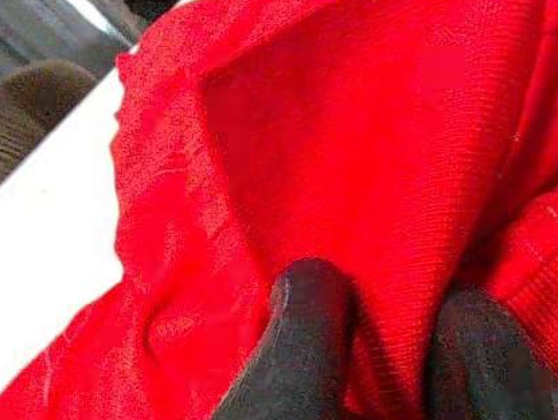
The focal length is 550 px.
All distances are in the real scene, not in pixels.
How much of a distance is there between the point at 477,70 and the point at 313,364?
0.059m

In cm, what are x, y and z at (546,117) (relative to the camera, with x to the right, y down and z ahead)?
(5.1, -1.8, 10.1)

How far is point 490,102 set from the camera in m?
0.092

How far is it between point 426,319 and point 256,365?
0.028 metres

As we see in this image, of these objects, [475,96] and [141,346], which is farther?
[141,346]

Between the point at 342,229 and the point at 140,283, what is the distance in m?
0.133

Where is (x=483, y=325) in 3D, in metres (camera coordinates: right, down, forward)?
(0.028, 0.016, 0.072)

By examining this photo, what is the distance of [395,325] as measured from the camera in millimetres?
85

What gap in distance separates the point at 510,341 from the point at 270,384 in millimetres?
32

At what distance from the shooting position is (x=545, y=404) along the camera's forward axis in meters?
0.060

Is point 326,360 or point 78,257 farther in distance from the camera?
point 78,257

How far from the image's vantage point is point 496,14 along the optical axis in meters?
0.096

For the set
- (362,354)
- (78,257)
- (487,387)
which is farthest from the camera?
(78,257)

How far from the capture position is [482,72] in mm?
93

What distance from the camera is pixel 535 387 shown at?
6.2cm

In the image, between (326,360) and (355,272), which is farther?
(355,272)

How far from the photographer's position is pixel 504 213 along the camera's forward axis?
0.103 meters

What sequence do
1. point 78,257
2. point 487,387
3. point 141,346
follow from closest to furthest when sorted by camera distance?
point 487,387
point 141,346
point 78,257

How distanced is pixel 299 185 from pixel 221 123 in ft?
0.064

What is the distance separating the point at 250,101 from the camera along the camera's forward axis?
109mm

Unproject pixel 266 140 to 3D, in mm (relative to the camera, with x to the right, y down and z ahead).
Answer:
(-2, -14, 112)

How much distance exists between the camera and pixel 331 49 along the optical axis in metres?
0.108
